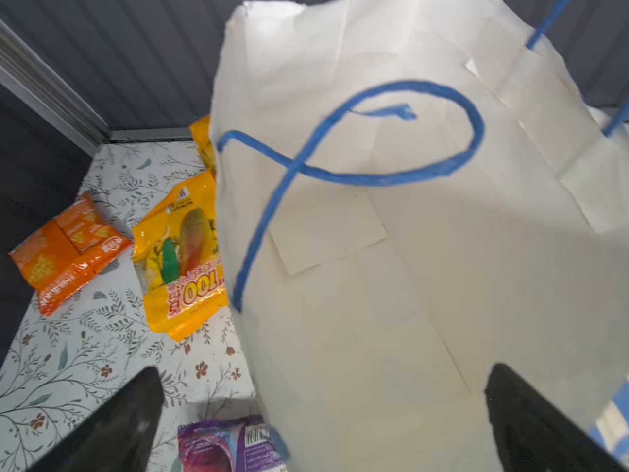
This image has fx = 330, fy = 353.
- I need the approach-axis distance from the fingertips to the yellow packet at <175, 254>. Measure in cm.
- 27.2 cm.
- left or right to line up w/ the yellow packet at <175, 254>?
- Left.
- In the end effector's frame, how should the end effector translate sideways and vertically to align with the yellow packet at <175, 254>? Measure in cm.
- Left 17.9 cm, down 15.2 cm.
